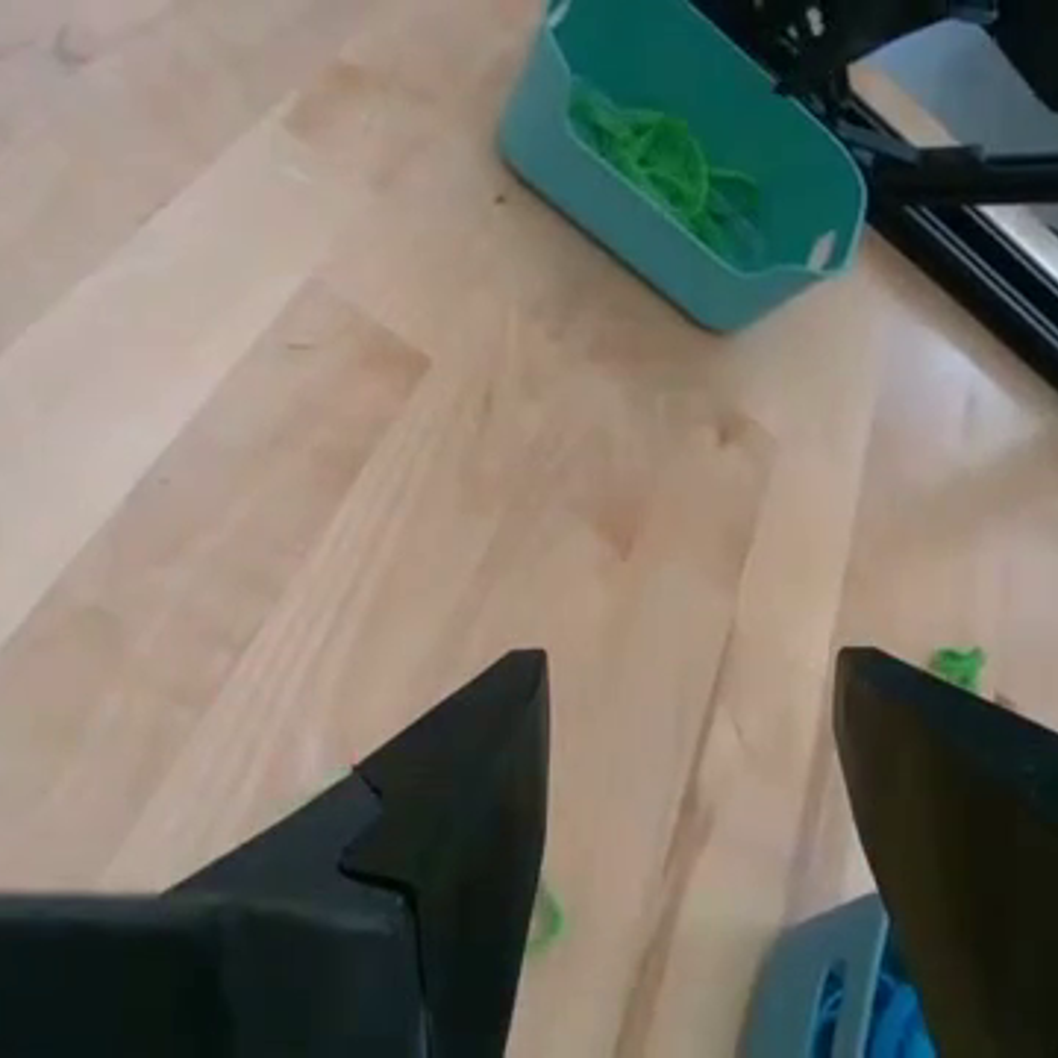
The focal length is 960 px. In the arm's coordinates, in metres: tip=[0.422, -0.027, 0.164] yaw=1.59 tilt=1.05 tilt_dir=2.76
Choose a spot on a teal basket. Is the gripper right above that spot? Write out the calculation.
Teal basket: at (636, 48)
Where the gripper would land: (257, 933)
Gap right in the image ~ 0.077 m
Gap up in the image ~ 0.369 m
Image right, in the arm's axes = (cos(yaw), sin(yaw)) = (cos(1.59), sin(1.59)) = (-0.019, 1.000)
Image up, in the arm's axes = (-sin(yaw), cos(yaw)) = (-1.000, -0.019)
Move = gap right * image right + gap up * image up = 0.077 * (-0.019, 1.000) + 0.369 * (-1.000, -0.019) = (-0.370, 0.070) m
Goal = tip + move = (0.422, -0.027) + (-0.370, 0.070) = (0.052, 0.043) m
Length of the move = sqrt((-0.370)**2 + 0.070**2) = 0.377 m
Lined up (within 0.02 m)? 0.377 >= 0.02, so no
